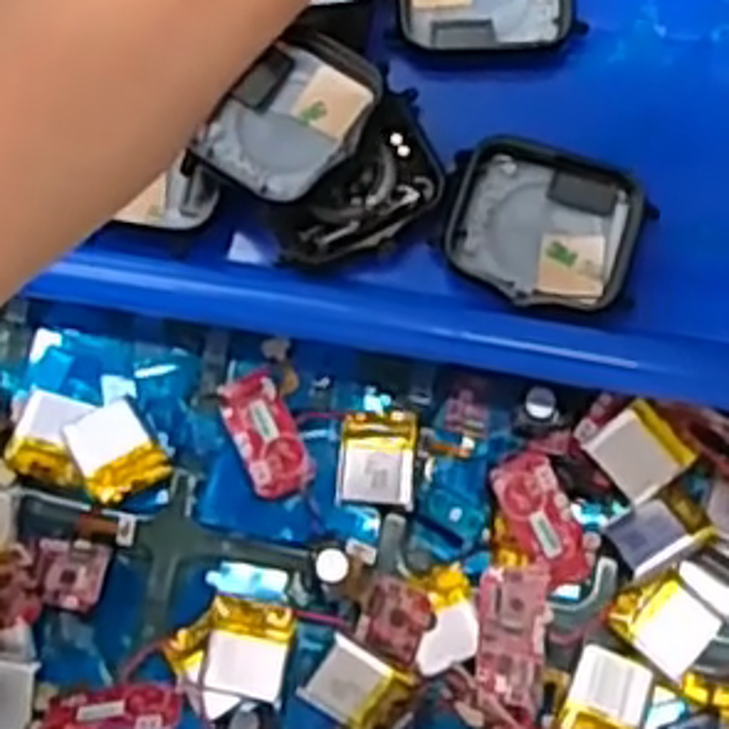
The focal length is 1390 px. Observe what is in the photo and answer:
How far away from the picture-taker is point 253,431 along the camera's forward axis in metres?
0.325

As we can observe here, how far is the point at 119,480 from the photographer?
31.9cm

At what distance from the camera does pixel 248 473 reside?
32.3cm

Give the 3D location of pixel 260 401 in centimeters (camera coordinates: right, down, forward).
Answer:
(-2.4, 0.8, 32.6)

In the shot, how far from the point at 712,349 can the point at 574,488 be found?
0.045 m

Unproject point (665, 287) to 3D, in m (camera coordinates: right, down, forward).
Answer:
(0.070, -0.018, 0.322)

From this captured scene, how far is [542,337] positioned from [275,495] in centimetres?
7.1

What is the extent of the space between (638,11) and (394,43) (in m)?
0.061

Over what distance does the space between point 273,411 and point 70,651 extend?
0.071 metres

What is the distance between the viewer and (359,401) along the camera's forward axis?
33.0 cm

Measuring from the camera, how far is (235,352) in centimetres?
32.7

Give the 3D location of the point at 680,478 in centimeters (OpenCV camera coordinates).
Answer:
(7.0, 2.5, 31.3)

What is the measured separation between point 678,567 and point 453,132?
11.2 cm

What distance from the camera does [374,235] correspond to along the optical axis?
0.316 metres

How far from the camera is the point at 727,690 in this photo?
31.3 centimetres

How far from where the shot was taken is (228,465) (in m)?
0.323

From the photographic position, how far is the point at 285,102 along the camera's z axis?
1.055 feet

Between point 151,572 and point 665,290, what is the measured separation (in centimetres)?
13.3
